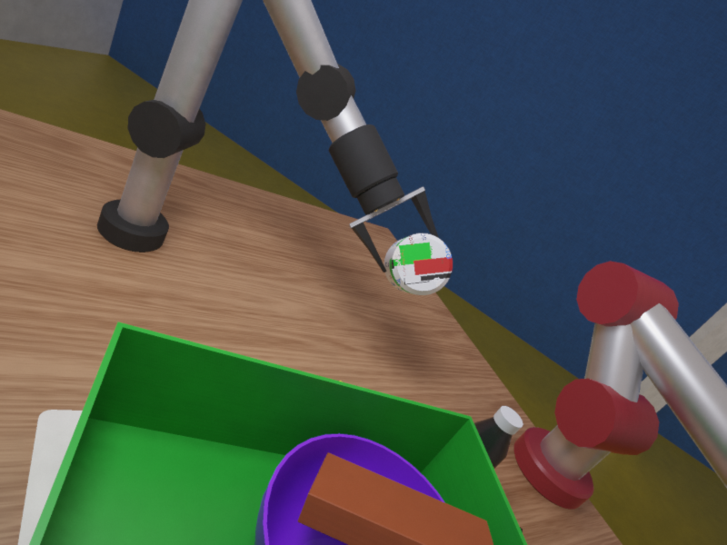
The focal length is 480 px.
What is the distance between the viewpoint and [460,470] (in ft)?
1.73

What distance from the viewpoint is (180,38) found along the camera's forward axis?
56.1 centimetres

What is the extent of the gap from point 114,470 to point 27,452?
0.227ft

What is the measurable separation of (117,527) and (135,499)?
1.05 inches

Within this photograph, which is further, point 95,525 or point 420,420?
point 420,420

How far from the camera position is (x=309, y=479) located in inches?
18.35

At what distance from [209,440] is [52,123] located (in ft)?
8.23

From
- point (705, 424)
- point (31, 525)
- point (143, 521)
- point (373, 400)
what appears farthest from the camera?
point (705, 424)

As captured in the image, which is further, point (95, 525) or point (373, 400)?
point (373, 400)

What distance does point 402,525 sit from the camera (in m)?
0.38

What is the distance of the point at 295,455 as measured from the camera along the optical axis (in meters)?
0.43

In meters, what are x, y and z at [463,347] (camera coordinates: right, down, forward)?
(0.200, 0.150, 0.955)

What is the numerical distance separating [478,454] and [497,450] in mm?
45

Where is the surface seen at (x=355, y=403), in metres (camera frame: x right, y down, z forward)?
(-0.008, 0.136, 0.495)

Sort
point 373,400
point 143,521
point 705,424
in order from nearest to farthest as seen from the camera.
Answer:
point 143,521, point 373,400, point 705,424

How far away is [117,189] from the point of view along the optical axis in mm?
784

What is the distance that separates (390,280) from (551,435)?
1.137 ft

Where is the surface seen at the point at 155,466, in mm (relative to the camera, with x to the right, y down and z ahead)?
(-191, 178, 440)

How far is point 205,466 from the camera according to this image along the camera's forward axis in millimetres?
464

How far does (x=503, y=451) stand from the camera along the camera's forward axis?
0.55 m

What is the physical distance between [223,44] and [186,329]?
1.158ft

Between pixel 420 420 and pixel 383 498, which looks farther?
pixel 420 420

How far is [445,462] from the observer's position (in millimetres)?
551
